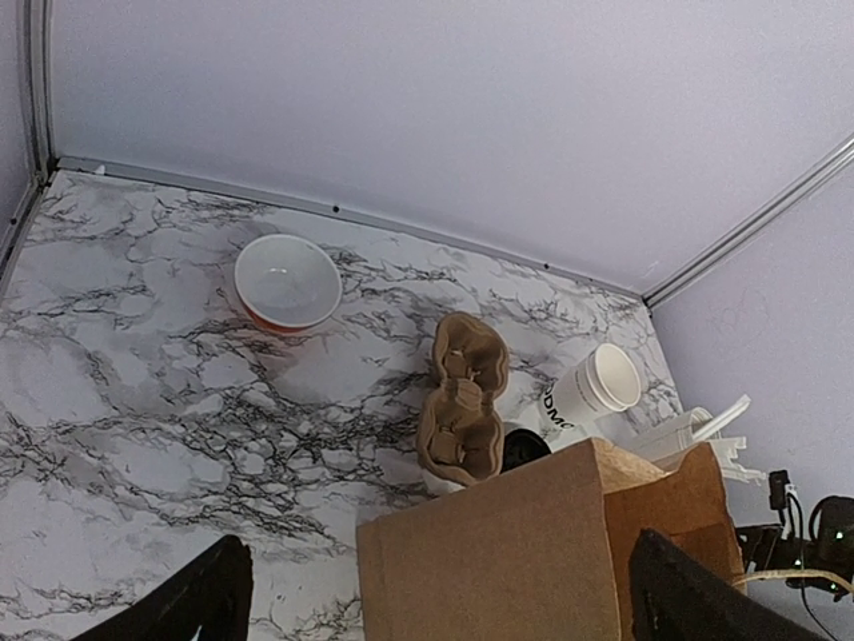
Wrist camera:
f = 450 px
Q1. With depth measured from the camera, does `depth(the cardboard carrier located at (517, 557)) < depth(the brown pulp cup carrier located at (461, 430))` hold?
A1. Yes

Q2. Applying a synthetic depth-of-field filter focused right near the lens, which would lose less detail, the cardboard carrier located at (517, 557) or the brown pulp cup carrier located at (461, 430)?
A2. The cardboard carrier

Q3. Would swinging the camera left bring the small bowl located at (286, 277) closer to the middle of the image?
A3. Yes

